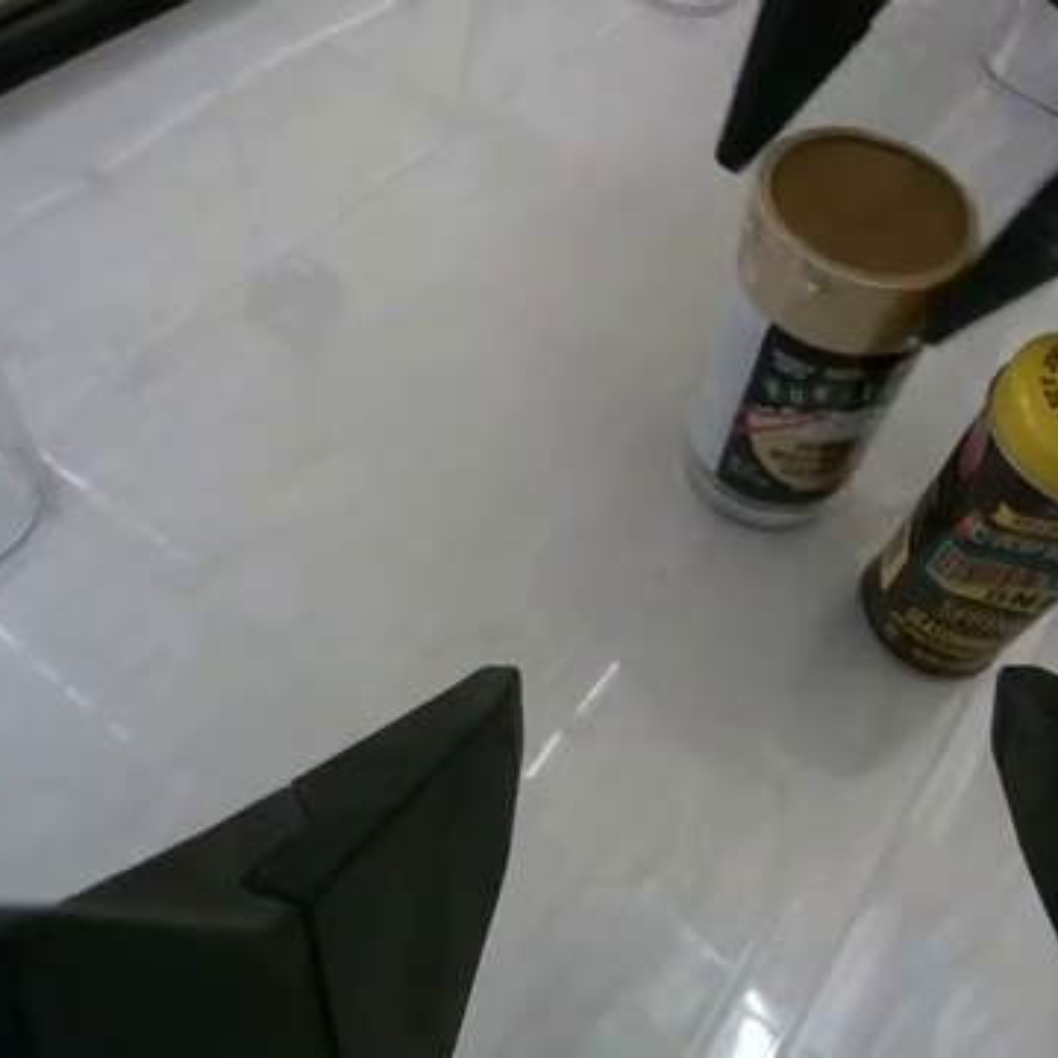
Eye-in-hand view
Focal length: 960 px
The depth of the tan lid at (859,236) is 24 centimeters.
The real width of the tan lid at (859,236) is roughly 5 centimeters.
